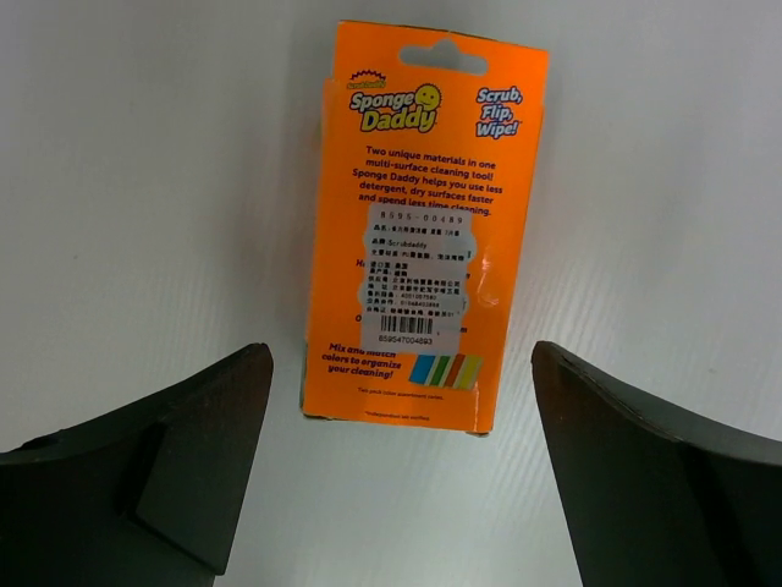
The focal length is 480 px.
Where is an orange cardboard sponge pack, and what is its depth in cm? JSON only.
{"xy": [430, 147], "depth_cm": 15.0}
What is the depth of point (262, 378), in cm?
14.2
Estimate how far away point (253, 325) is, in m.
0.21
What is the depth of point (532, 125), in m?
0.15
